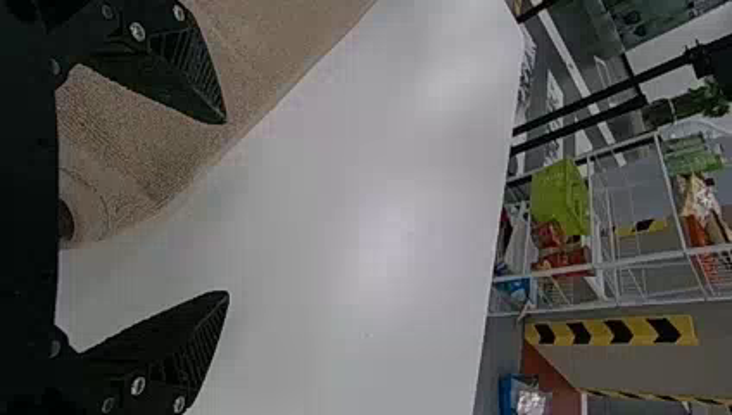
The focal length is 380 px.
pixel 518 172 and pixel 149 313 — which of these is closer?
pixel 149 313

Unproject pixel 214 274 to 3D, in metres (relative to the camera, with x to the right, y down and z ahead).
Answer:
(-0.109, 0.047, 0.259)

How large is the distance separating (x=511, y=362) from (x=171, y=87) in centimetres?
224.2

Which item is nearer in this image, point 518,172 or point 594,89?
point 518,172

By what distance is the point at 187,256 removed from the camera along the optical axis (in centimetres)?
24.9

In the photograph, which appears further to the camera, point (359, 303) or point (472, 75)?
point (472, 75)

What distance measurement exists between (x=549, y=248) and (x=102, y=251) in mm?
1785

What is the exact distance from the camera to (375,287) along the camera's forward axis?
1.187ft

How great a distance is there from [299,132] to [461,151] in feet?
0.955

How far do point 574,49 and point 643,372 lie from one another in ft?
17.005

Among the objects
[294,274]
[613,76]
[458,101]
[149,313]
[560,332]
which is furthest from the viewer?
[613,76]

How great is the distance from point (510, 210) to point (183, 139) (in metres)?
2.223

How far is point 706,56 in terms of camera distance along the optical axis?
1.718 m

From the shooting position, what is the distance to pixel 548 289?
5.530 ft

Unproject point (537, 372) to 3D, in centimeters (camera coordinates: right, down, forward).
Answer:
(98.7, 99.0, 221.1)

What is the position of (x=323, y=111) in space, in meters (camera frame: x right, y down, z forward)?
(-0.048, -0.095, 0.376)

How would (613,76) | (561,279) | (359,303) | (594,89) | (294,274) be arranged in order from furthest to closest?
(613,76)
(594,89)
(561,279)
(359,303)
(294,274)

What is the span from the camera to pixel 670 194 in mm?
1430

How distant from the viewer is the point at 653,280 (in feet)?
6.424

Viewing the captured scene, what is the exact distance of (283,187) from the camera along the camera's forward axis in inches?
12.56

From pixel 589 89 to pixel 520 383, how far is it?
5.339 meters

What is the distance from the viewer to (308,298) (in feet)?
1.006

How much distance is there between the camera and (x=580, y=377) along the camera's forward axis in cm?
235.2
